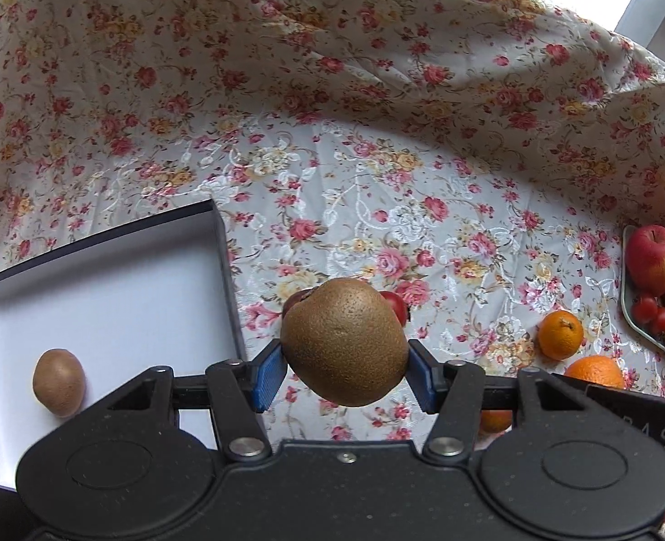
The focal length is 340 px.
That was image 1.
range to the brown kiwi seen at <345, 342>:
122 millimeters
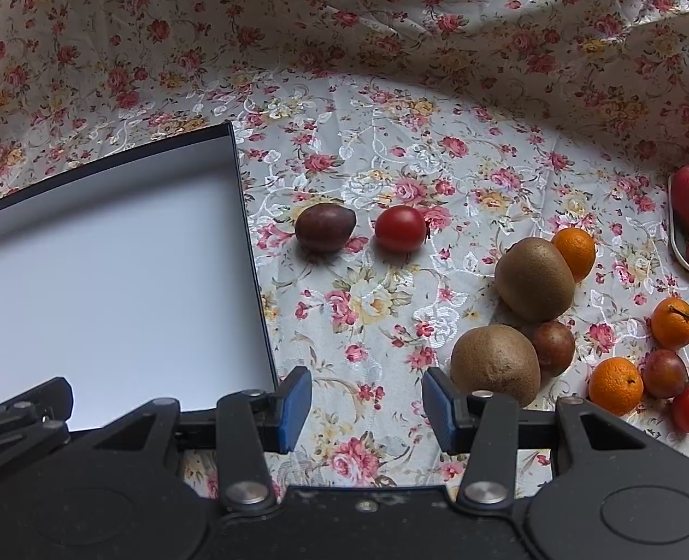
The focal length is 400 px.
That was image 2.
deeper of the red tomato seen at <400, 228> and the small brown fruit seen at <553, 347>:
The red tomato
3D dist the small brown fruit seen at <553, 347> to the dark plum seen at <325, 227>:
167 millimeters
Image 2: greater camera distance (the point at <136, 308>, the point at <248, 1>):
The point at <248, 1>
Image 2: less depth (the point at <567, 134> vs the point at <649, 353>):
The point at <649, 353>
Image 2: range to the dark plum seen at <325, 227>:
273 millimeters
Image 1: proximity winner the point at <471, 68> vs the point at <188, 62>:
The point at <471, 68>
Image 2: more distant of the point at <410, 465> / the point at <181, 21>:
The point at <181, 21>
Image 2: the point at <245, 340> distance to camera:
254 millimeters
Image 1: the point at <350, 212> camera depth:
299 millimeters
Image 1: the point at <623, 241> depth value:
294 millimeters
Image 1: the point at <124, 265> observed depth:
262 millimeters
